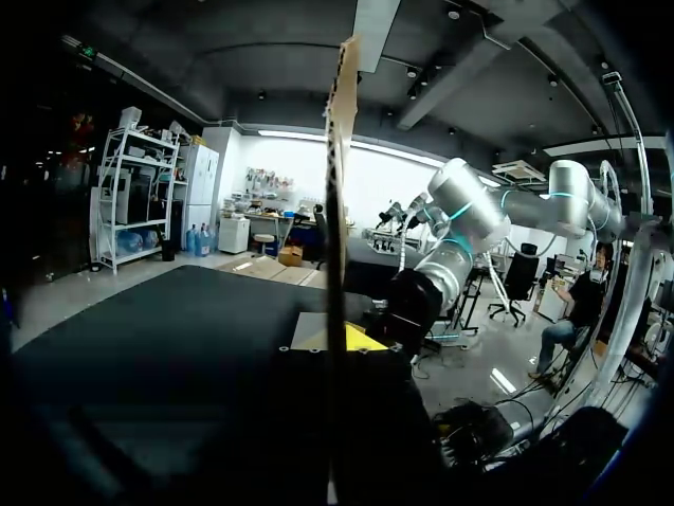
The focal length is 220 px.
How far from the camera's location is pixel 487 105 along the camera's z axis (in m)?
2.476

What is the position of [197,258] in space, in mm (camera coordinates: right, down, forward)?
(-2202, 104, 3036)

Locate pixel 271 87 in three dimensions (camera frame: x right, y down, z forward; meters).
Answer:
(-1.322, -3.283, 3.411)

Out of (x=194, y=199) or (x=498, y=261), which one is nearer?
(x=498, y=261)

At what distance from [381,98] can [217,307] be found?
443.9cm

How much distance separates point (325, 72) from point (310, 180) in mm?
2417

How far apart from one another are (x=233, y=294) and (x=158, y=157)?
11.224ft

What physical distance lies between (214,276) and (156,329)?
33.9 cm

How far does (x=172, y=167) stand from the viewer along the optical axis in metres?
2.635

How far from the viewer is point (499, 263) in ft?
6.539

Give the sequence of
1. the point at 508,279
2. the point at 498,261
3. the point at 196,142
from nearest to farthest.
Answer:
the point at 498,261 < the point at 508,279 < the point at 196,142

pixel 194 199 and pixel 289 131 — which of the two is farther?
pixel 289 131

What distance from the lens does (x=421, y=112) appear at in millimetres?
2965

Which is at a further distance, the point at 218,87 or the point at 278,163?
the point at 278,163

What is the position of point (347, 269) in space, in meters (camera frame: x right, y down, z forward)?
(0.059, 0.092, 1.253)

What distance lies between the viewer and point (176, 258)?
279.3 centimetres

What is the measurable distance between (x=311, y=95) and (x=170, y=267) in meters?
4.068

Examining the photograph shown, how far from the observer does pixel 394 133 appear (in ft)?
13.471

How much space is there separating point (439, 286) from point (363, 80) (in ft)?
12.888

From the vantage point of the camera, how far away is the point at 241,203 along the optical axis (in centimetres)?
432.6

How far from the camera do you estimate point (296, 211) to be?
15.526 feet

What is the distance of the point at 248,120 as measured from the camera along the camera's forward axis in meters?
3.987

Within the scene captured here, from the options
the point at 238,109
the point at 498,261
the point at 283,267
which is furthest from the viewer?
the point at 238,109
